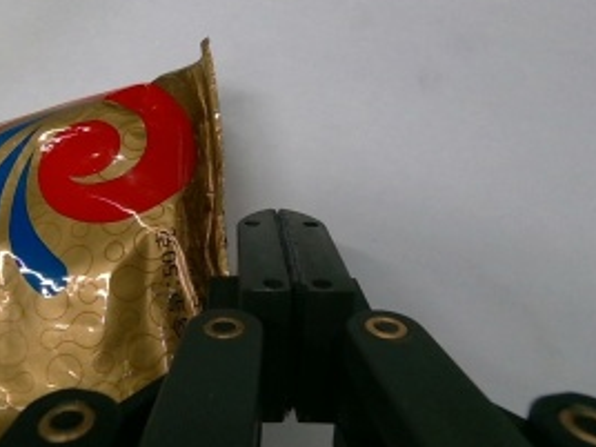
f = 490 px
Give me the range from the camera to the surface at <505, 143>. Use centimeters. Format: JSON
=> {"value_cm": 14.5}
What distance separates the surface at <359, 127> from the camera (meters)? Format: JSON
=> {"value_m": 0.148}
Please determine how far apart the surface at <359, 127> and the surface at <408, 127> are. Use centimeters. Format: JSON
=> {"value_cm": 1.4}
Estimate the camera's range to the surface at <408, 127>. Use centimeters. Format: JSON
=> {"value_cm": 14.7}
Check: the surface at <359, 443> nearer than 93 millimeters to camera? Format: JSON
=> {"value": true}
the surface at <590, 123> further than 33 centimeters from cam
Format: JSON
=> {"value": false}
